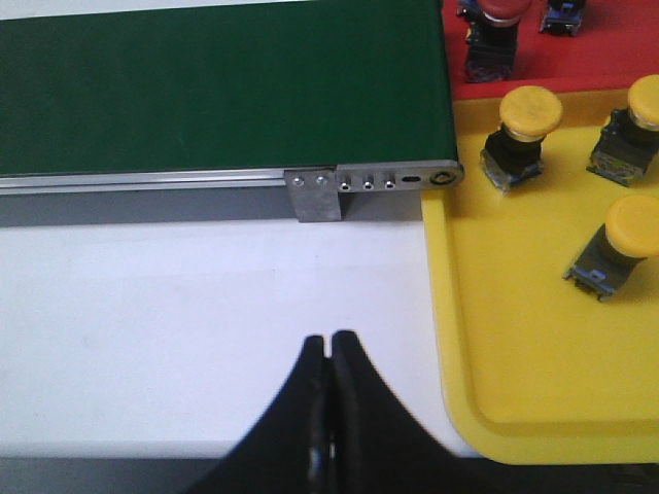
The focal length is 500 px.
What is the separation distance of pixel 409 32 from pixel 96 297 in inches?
11.79

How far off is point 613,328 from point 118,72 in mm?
385

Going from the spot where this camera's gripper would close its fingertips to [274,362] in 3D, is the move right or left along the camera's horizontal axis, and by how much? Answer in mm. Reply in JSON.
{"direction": "left", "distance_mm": 40}

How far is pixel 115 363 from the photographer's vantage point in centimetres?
34.9

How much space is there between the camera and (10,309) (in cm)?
37.7

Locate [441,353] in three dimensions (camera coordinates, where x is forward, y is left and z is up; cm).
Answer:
(30.3, -6.5, -7.0)

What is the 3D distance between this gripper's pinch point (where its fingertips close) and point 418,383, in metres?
0.220

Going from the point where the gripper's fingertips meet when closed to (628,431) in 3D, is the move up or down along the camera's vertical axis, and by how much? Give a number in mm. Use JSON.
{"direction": "down", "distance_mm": 76}

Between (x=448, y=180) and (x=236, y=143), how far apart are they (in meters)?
0.141

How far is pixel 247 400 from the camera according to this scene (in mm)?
329

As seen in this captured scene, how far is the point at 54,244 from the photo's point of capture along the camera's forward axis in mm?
399

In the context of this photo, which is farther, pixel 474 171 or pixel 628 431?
pixel 474 171

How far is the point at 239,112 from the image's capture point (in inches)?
13.66

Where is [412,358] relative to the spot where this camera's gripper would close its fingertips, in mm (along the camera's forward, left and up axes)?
(212, -51, -48)

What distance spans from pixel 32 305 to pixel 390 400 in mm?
374

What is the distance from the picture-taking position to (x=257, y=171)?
0.326 meters

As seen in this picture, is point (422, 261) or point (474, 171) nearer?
point (422, 261)

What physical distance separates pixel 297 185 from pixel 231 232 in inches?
3.27

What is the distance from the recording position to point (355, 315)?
0.348m

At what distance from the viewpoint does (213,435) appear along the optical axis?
1.054ft

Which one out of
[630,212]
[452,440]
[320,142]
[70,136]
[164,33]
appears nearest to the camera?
[630,212]

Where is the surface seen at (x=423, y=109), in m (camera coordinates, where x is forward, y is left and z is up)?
(0.332, -0.059, 0.083)

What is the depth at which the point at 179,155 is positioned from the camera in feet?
1.099

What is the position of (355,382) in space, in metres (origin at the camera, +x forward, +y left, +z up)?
(0.089, -0.004, -0.026)

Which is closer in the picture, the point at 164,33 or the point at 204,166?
the point at 204,166

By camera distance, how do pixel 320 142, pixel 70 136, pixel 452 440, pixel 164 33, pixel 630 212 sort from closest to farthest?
pixel 630 212, pixel 452 440, pixel 320 142, pixel 70 136, pixel 164 33

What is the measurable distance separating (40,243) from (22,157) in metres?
0.081
